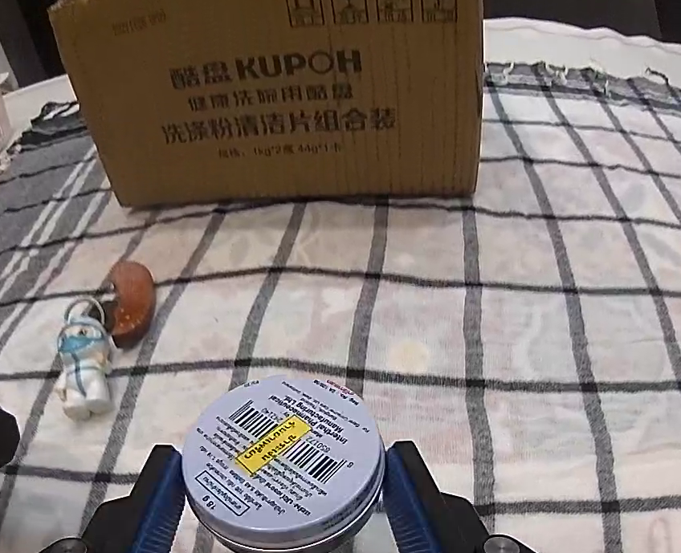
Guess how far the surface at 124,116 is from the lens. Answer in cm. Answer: about 25.8 cm
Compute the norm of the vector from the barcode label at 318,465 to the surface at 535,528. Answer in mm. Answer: about 104 mm
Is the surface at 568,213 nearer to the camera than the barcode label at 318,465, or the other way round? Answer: the barcode label at 318,465
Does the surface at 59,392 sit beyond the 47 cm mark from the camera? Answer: no
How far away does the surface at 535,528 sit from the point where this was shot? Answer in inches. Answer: about 6.1 in
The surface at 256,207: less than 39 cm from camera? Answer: yes
